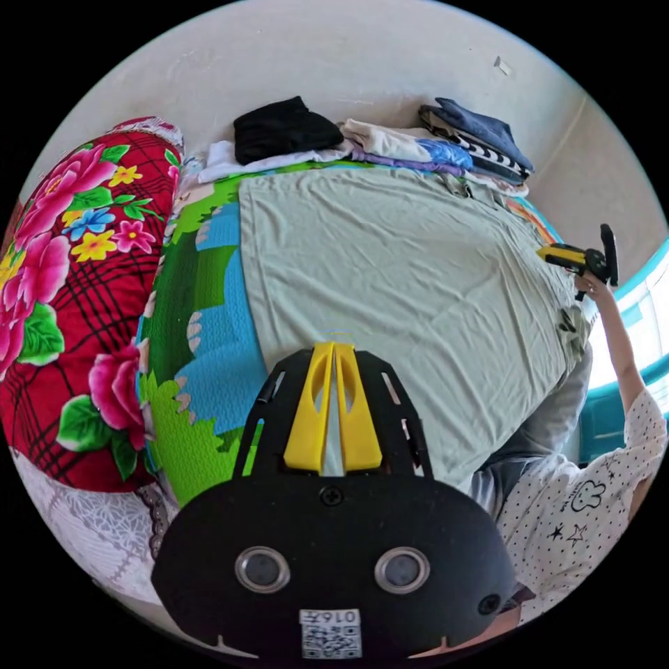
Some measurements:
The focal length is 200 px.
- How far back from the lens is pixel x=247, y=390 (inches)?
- 9.2 inches from the camera.
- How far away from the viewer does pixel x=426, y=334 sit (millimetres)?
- Estimated at 289 millimetres.
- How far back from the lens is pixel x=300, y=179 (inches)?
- The camera is 16.2 inches from pixel x=300, y=179.
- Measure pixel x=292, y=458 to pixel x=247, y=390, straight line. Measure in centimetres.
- Estimated: 20.0 centimetres.
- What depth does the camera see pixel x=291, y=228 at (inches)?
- Roughly 13.3 inches.
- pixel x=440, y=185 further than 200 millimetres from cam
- yes
